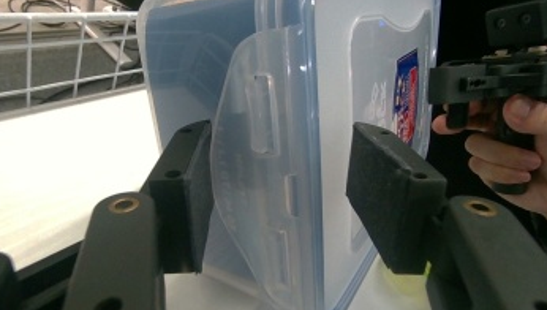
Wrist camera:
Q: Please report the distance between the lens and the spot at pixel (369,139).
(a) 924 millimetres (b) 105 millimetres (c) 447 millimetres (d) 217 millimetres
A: b
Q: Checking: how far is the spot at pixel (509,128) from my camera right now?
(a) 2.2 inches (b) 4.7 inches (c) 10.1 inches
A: c
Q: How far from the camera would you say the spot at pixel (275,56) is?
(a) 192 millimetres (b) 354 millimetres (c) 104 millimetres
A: c
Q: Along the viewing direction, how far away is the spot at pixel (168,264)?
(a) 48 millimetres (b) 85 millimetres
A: b
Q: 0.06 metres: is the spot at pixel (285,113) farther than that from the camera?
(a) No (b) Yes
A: b
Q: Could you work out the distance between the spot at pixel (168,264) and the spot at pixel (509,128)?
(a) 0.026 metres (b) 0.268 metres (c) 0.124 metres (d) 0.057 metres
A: b
